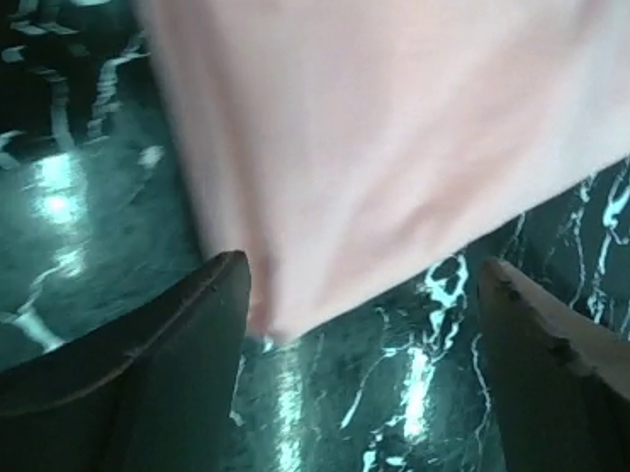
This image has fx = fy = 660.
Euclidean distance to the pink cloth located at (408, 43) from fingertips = 88 millimetres
